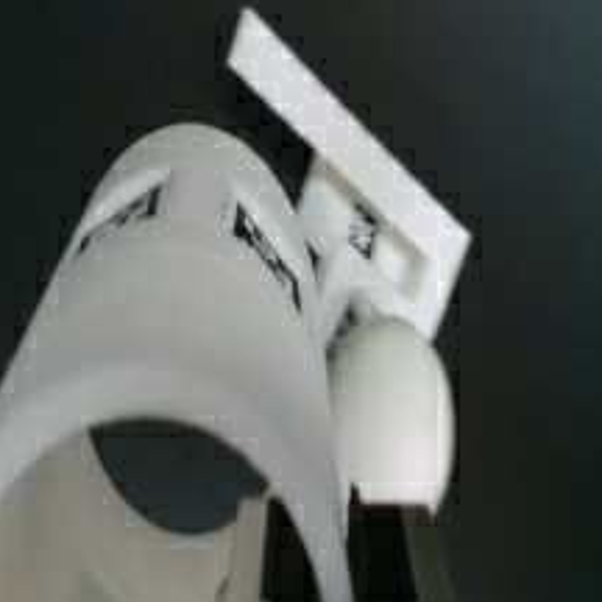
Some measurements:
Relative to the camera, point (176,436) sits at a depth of 33 centimeters.
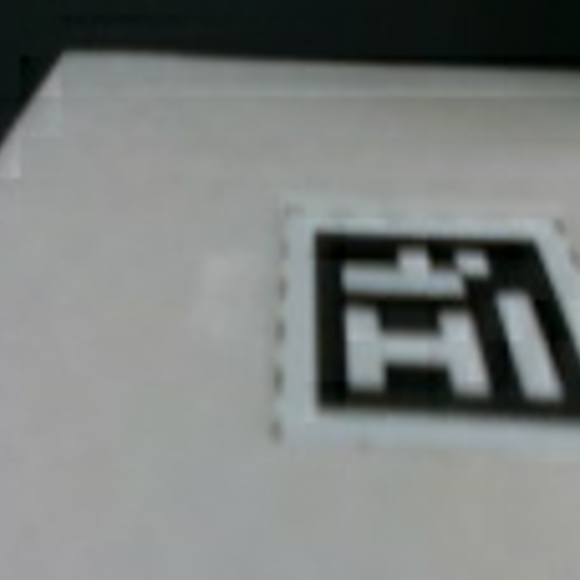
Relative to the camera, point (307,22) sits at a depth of 11 centimeters.
